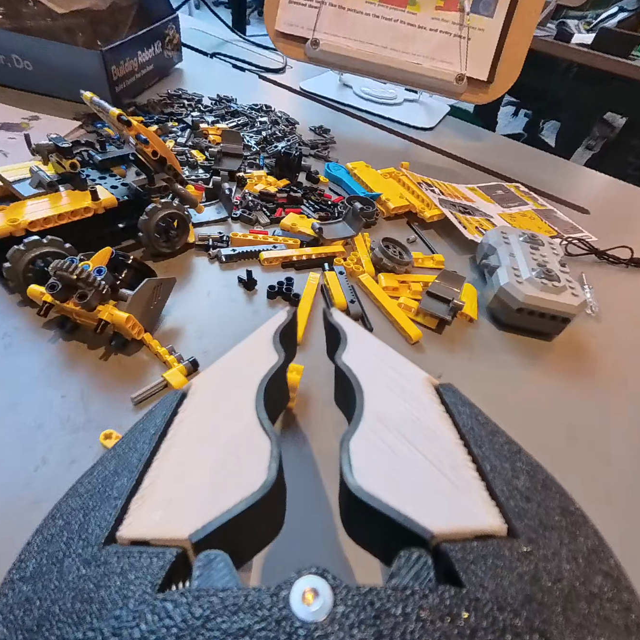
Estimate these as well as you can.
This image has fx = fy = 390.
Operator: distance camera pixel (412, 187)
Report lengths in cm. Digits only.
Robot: 40.3
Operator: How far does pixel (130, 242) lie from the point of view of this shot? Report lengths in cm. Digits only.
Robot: 29.3
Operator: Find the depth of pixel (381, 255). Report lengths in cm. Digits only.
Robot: 30.6
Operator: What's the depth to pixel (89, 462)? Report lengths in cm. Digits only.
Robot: 17.2
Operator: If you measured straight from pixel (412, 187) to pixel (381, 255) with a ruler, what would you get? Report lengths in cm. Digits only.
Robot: 13.5
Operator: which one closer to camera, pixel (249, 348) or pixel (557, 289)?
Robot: pixel (249, 348)
